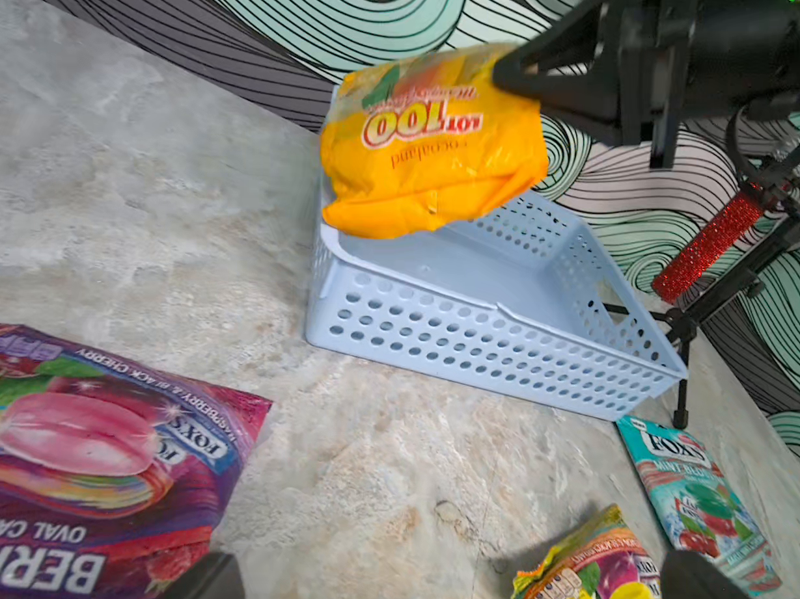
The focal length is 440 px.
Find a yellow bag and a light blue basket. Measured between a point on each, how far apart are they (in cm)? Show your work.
Yellow bag: at (433, 145), depth ~ 25.9 cm
Light blue basket: at (476, 302), depth ~ 30.1 cm
Offset across the image ~ 9.0 cm
Depth offset = 30.1 - 25.9 = 4.2 cm
Straight-line distance = sqrt(offset across the image**2 + depth offset**2) = sqrt(9.0**2 + 4.2**2) = 9.9 cm
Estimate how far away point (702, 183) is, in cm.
70.1
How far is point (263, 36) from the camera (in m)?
0.479
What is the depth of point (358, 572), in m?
0.226
